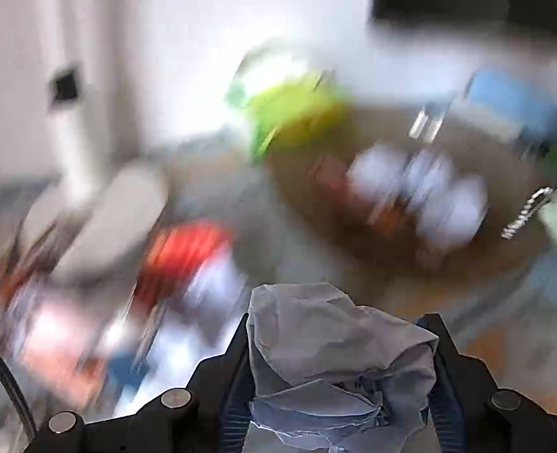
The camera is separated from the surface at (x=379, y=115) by 40.9 cm.
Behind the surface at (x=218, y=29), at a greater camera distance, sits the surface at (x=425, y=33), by 11.9 cm.
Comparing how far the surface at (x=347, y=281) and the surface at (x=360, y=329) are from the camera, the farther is the surface at (x=347, y=281).
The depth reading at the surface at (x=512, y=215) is 29.7 cm.
